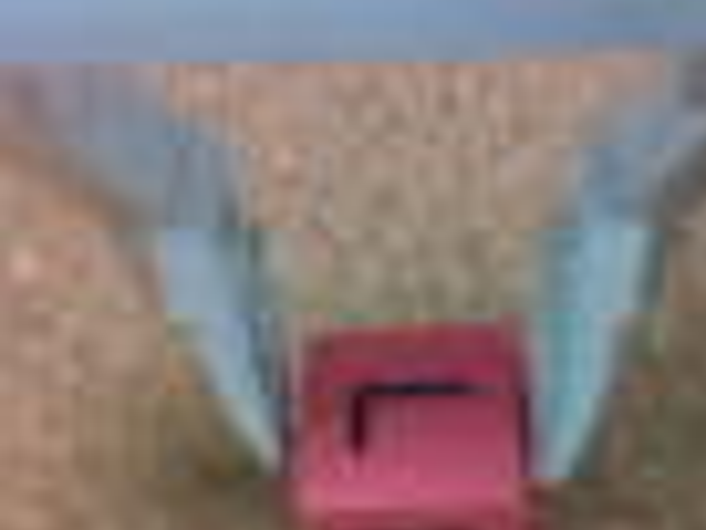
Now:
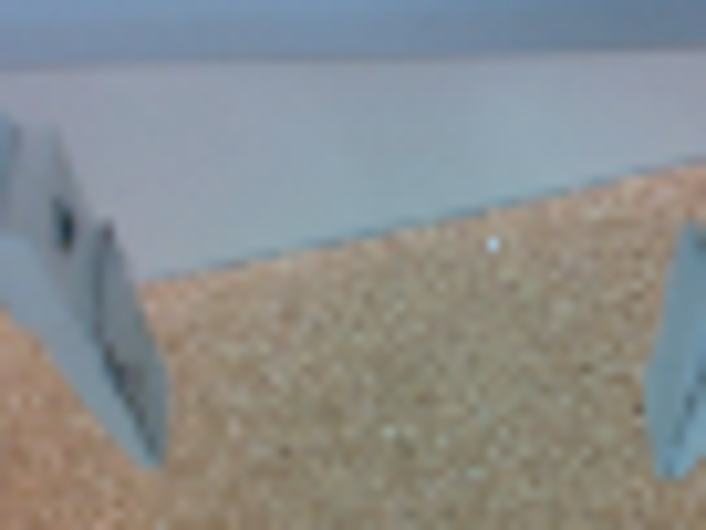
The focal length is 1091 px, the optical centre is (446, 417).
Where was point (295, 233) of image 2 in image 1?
out of view
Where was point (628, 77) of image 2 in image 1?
out of view
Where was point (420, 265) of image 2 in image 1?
out of view
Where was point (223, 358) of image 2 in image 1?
out of view
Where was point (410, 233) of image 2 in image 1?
out of view
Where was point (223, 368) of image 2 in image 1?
out of view
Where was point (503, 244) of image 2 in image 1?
out of view
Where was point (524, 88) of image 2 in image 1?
out of view
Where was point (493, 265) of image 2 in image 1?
out of view
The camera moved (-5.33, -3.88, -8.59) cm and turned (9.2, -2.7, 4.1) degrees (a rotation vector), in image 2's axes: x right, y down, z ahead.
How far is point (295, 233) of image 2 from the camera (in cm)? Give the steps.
Same point in image 1: out of view, so can't triangulate
Depth ≈ 43.3 cm
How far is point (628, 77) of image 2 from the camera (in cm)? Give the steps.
Same point in image 1: out of view, so can't triangulate
Depth ≈ 43.5 cm
